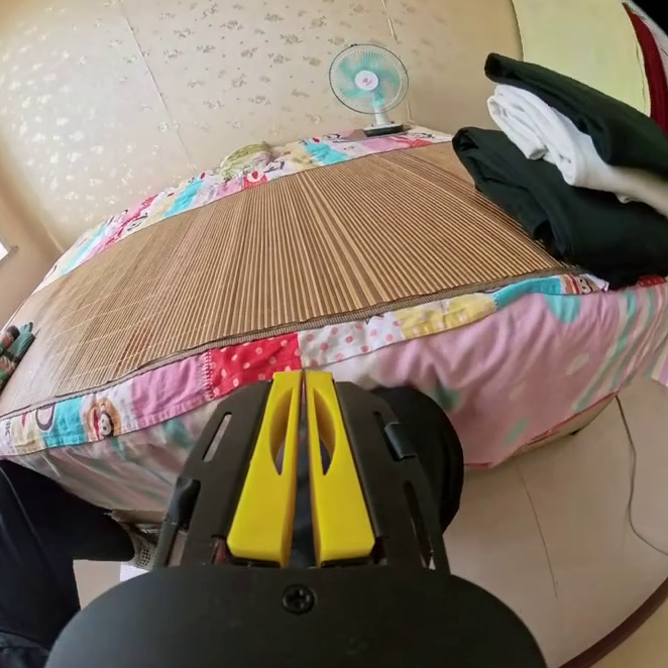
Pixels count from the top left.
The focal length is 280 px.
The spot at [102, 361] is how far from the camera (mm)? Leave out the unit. 355
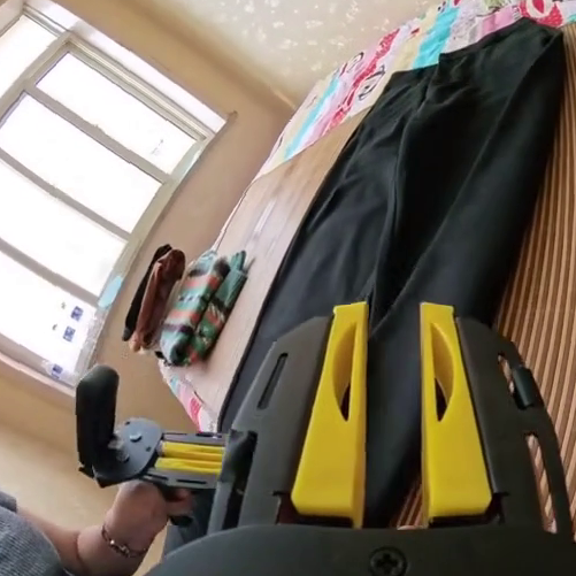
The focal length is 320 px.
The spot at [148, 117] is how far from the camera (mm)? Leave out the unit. 1957
